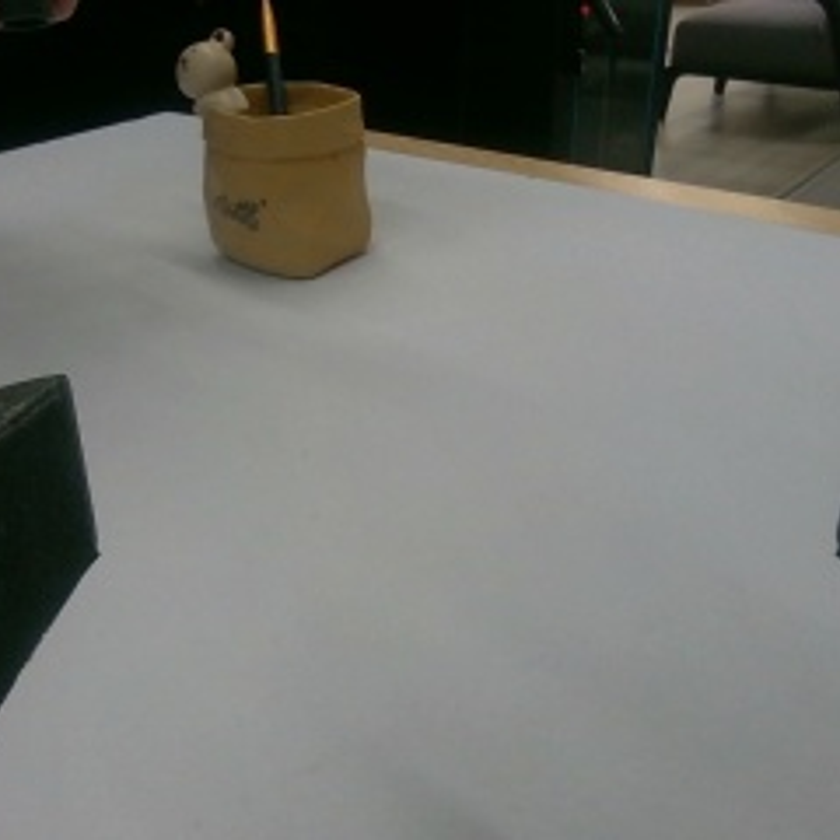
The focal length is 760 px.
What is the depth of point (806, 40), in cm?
288.2
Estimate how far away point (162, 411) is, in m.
0.281
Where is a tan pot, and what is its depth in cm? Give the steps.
Position in the image: (285, 162)
Edges: (204, 182), (362, 182)
Span in pixels = 362 - 204 = 158 px
Actual span ≈ 7.6 cm
Depth = focal length × actual span / span in pixels = 760 × 7.6 / 158 = 36.6 cm
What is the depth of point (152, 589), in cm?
20.7
